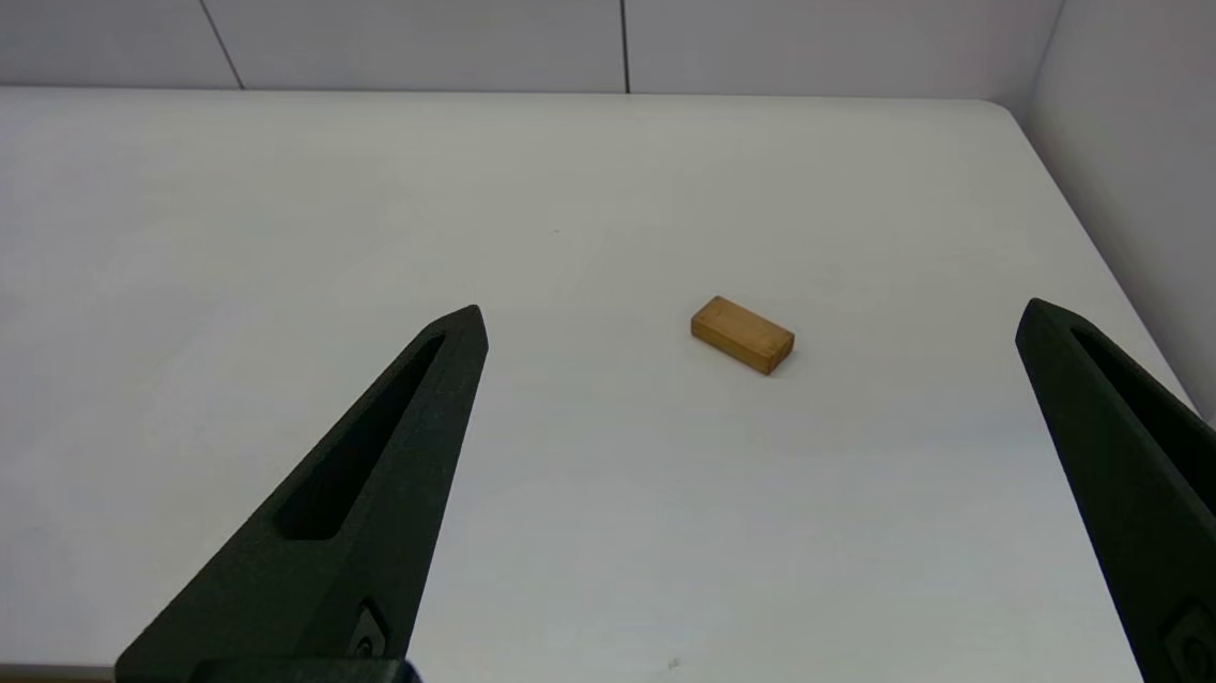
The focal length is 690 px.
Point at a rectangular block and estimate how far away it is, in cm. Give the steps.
Location: (742, 334)
Endpoints: (699, 311), (785, 357)
Span in pixels = sqrt((785 - 699)^2 + (357 - 311)^2) = 98 px
True span: about 6.3 cm
Depth = focal length * true span / span in pixels = 690 * 6.3 / 98 = 44.4 cm
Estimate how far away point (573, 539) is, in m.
0.343
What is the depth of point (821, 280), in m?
0.495
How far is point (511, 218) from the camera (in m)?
0.553
